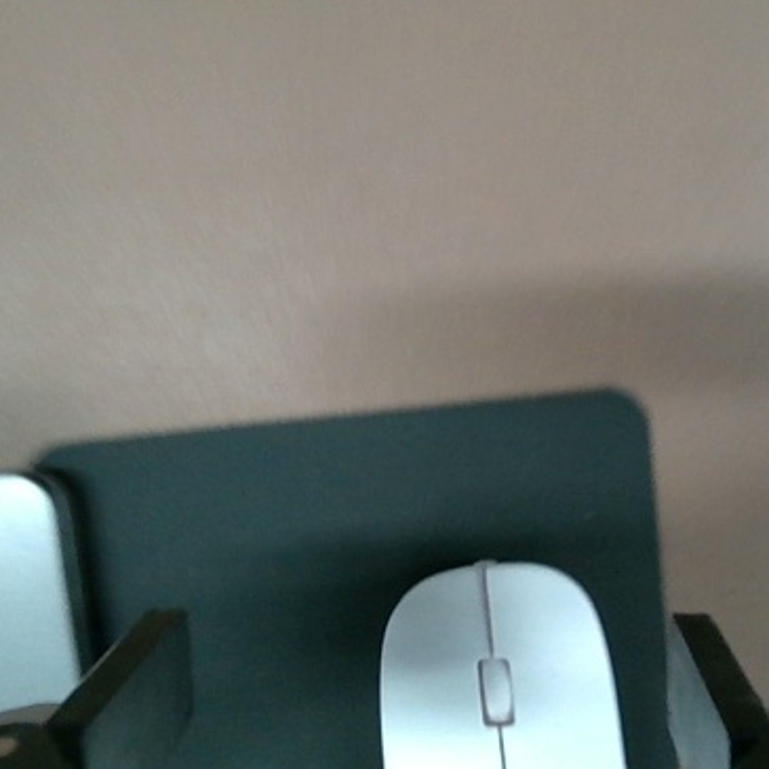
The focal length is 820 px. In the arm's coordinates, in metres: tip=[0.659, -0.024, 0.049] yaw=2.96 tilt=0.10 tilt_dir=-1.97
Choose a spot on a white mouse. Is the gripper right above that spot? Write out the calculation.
White mouse: pixel (500, 711)
Going straight down, the gripper lands at: (435, 605)
Offset right in the image ≈ 0.015 m
Offset up in the image ≈ -0.026 m
Image right, in the arm's axes = (cos(yaw), sin(yaw)) = (cos(2.96), sin(2.96)) = (-0.984, 0.181)
Image up, in the arm's axes = (-sin(yaw), cos(yaw)) = (-0.181, -0.984)
Move = offset right × image right + offset up × image up = 0.015 × (-0.984, 0.181) + (-0.026) × (-0.181, -0.984) = (-0.010, 0.028) m
Target = tip + move = (0.659, -0.024) + (-0.010, 0.028) = (0.649, 0.004) m
Length of the move = √((-0.010)² + 0.028²) = 0.030 m
Lined up (within 0.02 m)? 0.030 ≥ 0.02, so no
